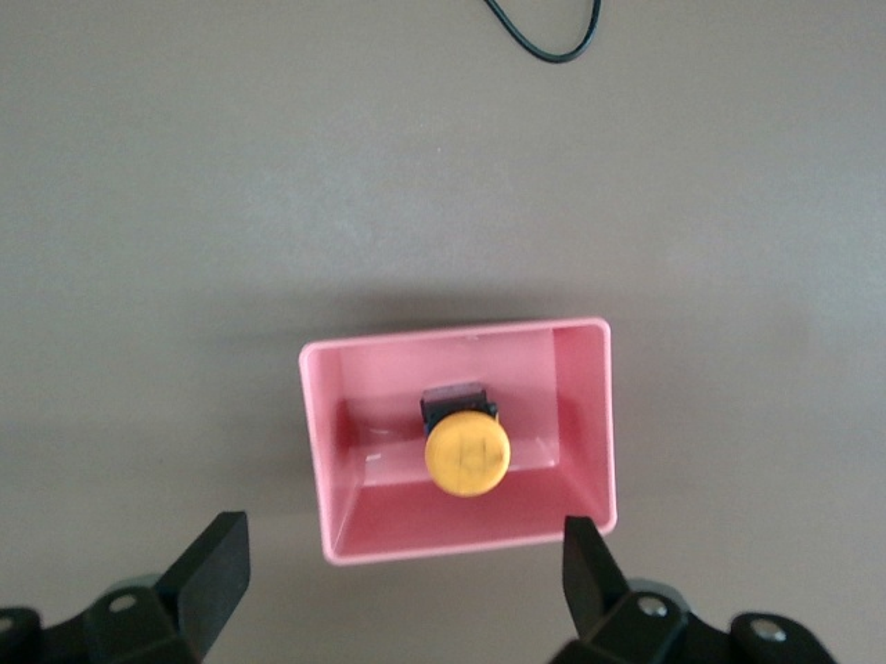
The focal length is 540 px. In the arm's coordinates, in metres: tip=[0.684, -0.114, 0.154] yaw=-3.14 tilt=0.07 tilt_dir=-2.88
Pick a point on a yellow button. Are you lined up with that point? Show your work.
Yellow button: at (468, 446)
Spot straight below the gripper: (407, 409)
Gap right in the picture ≈ 0.027 m
Gap up in the picture ≈ 0.002 m
Picture right, in the arm's axes = (cos(yaw), sin(yaw)) = (cos(-3.14), sin(-3.14)) = (-1.000, -0.002)
Picture up, in the arm's axes = (-sin(yaw), cos(yaw)) = (0.002, -1.000)
Move = gap right · picture right + gap up · picture up = 0.027 · (-1.000, -0.002) + 0.002 · (0.002, -1.000) = (-0.027, -0.002) m
Goal = tip + move = (0.684, -0.114) + (-0.027, -0.002) = (0.657, -0.116) m
Distance to move = √((-0.027)² + (-0.002)²) = 0.027 m
Lined up (within 0.02 m)? 0.027 ≥ 0.02, so no
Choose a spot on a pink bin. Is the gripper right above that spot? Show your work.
Pink bin: at (543, 370)
Spot straight below the gripper: (407, 409)
Gap right in the picture ≈ 0.082 m
Gap up in the picture ≈ 0.022 m
Picture right, in the arm's axes = (cos(yaw), sin(yaw)) = (cos(-3.14), sin(-3.14)) = (-1.000, -0.002)
Picture up, in the arm's axes = (-sin(yaw), cos(yaw)) = (0.002, -1.000)
Move = gap right · picture right + gap up · picture up = 0.082 · (-1.000, -0.002) + 0.022 · (0.002, -1.000) = (-0.082, -0.022) m
Goal = tip + move = (0.684, -0.114) + (-0.082, -0.022) = (0.602, -0.136) m
Distance to move = √((-0.082)² + (-0.022)²) = 0.085 m
Lined up (within 0.02 m)? 0.085 ≥ 0.02, so no
